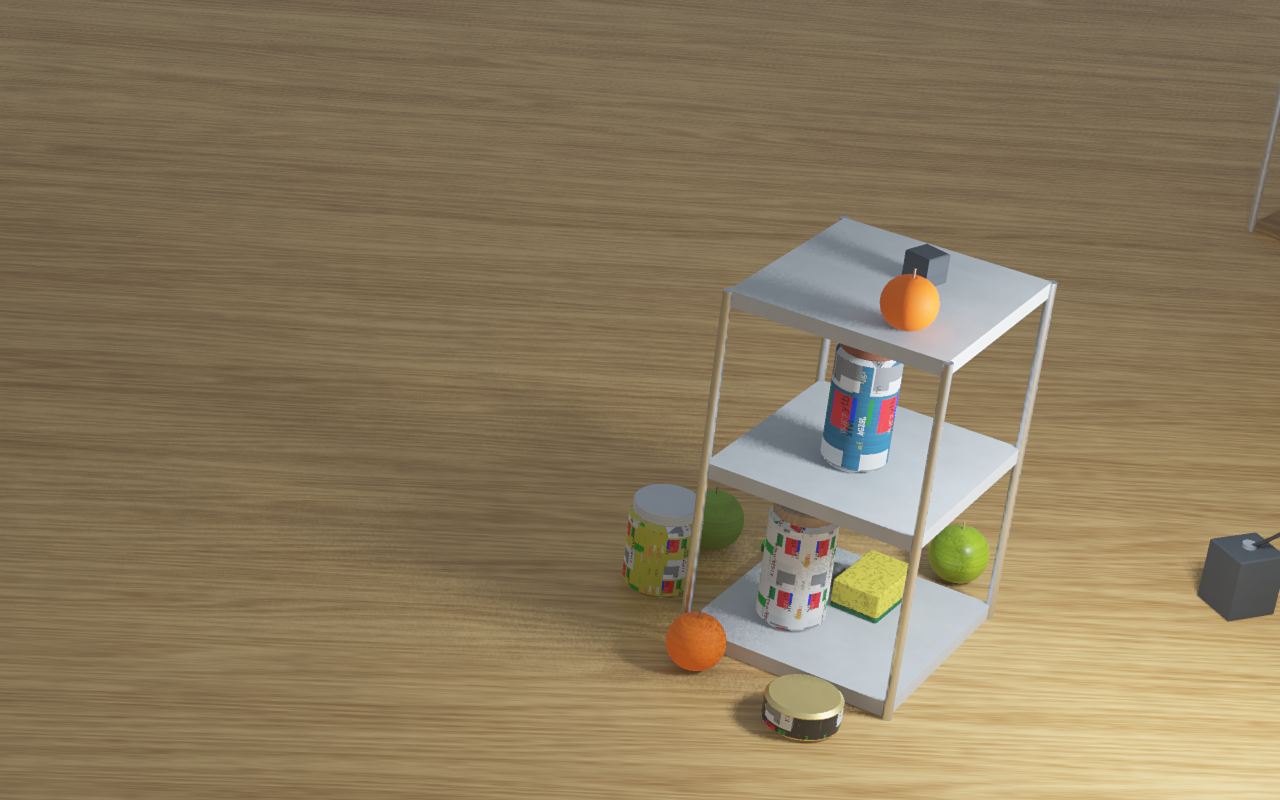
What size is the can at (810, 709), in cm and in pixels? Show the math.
True span ~ 8.3 cm
Endpoints: (763, 702), (842, 714)
Span in pixels = sqrt((842 - 763)**2 + (714 - 702)**2) = 80 px
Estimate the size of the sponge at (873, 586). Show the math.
True span ~ 7.4 cm
Endpoints: (840, 574), (901, 597)
Span in pixels = sqrt((901 - 840)**2 + (597 - 574)**2) = 65 px
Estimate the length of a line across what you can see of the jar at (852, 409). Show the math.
True span ~ 7.2 cm
Endpoints: (827, 405), (894, 416)
Span in pixels = sqrt((894 - 827)**2 + (416 - 405)**2) = 68 px
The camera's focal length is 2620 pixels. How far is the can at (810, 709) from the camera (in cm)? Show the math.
Depth = focal length * true span / span in pixels = 2620 * 8.3 / 80 = 271.8 cm
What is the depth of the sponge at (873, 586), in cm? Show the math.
Depth = focal length * true span / span in pixels = 2620 * 7.4 / 65 = 298.3 cm
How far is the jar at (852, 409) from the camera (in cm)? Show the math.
Depth = focal length * true span / span in pixels = 2620 * 7.2 / 68 = 277.4 cm
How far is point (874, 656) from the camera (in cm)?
287.3
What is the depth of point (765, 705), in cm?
274.9
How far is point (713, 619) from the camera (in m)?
2.829
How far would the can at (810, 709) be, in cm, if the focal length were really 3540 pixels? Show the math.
Depth = focal length * true span / span in pixels = 3540 * 8.3 / 80 = 367.3 cm
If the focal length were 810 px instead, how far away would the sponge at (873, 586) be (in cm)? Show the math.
Depth = focal length * true span / span in pixels = 810 * 7.4 / 65 = 92.2 cm
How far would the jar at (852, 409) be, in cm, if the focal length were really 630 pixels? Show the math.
Depth = focal length * true span / span in pixels = 630 * 7.2 / 68 = 66.7 cm
